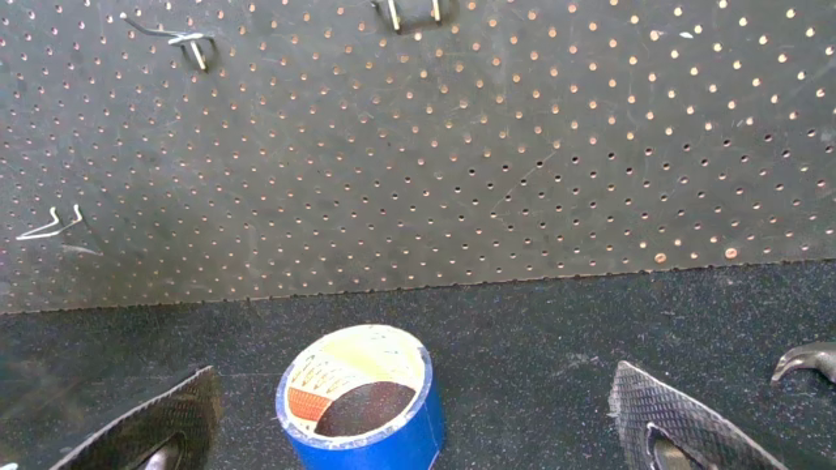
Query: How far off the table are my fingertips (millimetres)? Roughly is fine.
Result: ~155 millimetres
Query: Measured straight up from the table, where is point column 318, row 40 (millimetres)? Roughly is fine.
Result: ~214 millimetres
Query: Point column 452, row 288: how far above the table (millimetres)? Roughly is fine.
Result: ~0 millimetres
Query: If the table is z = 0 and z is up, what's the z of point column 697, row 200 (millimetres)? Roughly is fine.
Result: ~61 millimetres
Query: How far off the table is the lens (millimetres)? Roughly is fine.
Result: ~230 millimetres
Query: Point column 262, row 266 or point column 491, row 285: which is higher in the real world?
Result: Point column 262, row 266
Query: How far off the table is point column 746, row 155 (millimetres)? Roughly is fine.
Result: ~93 millimetres
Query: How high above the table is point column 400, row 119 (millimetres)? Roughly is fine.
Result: ~151 millimetres
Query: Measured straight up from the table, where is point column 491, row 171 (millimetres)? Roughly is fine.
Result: ~102 millimetres
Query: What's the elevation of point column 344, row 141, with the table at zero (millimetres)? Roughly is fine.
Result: ~140 millimetres
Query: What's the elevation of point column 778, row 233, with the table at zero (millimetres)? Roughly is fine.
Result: ~27 millimetres
